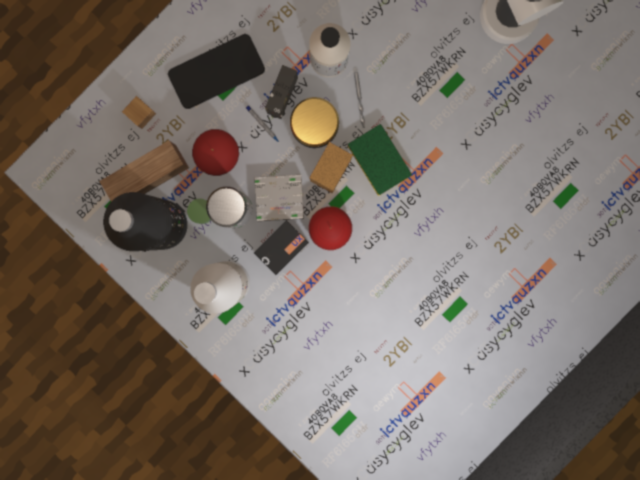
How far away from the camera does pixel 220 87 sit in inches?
57.40

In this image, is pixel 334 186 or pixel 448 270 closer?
pixel 334 186

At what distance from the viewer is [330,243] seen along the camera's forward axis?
4.607ft

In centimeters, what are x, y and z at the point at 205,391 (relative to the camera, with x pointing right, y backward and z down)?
(-32.6, -238.0, 43.1)

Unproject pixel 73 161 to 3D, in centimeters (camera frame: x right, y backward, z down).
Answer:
(-43.2, -146.6, -13.7)

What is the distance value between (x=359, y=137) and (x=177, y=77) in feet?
1.10

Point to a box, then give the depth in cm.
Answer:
(330,167), 137.5 cm

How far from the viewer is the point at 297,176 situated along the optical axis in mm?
1442

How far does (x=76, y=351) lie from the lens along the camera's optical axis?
7.809ft

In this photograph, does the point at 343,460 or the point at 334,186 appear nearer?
the point at 334,186

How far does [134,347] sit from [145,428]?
0.23m

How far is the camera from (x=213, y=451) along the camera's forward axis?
2380 mm

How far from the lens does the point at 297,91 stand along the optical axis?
1466 millimetres

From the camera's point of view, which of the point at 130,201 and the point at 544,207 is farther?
the point at 544,207

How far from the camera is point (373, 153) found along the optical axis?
1442mm

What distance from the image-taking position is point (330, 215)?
1.40m

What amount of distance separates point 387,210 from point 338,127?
168mm

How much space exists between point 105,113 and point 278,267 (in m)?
0.41
